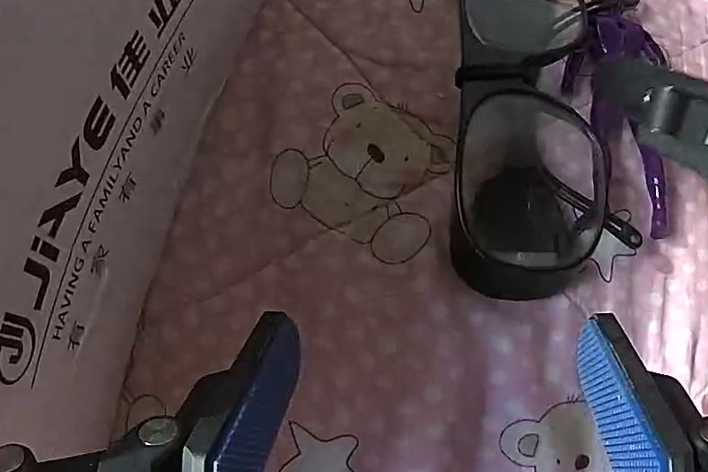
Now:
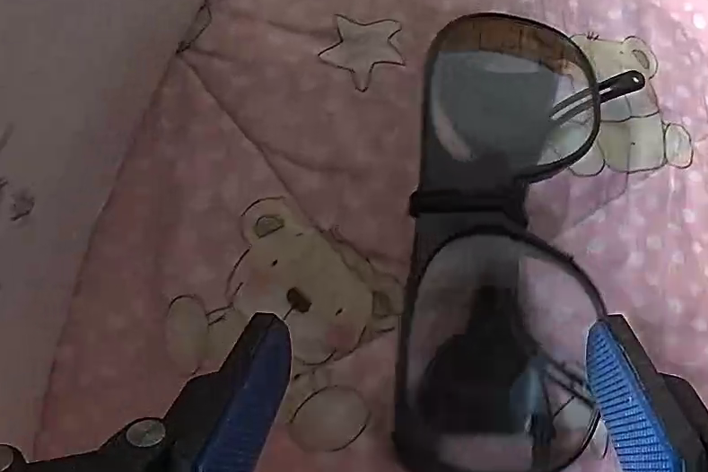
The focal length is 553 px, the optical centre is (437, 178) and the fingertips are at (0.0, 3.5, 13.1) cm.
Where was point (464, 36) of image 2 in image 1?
out of view
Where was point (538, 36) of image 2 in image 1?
out of view
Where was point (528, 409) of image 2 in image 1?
[551, 228]
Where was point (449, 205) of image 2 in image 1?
[483, 75]
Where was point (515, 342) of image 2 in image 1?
[539, 176]
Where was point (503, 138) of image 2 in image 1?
[520, 42]
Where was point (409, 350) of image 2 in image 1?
[461, 183]
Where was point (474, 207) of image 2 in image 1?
[502, 75]
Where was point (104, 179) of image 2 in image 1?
[221, 75]
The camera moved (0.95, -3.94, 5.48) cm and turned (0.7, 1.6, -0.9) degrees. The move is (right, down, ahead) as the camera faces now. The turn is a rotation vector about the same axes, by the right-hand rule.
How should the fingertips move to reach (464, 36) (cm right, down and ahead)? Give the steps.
Same point in image 1: out of view, so can't triangulate
Estimated depth ~ 16.0 cm
Right of the camera = (x - centre x) * depth / focal length = (464 - 437) * 16.0 / 553 = 0.8 cm
Down from the camera = (y - centre y) * depth / focal length = (36 - 178) * 16.0 / 553 = -4.1 cm
From the fingertips = (right, down, depth) - fingertips = (0.8, -4.1, 16.0) - (0.0, 3.5, 13.1) = (0.8, -7.6, 2.9) cm
Between the fingers? no
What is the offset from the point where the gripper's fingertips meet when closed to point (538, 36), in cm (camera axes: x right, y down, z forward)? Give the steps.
Same point in image 1: out of view, so can't triangulate
Estimated depth ~ 16.6 cm
Right of the camera ~ 3.1 cm
Down from the camera ~ -4.4 cm
From the fingertips = (right, down, depth) - fingertips = (3.1, -4.4, 16.6) - (0.0, 3.5, 13.1) = (3.1, -7.9, 3.5) cm
Between the fingers? no
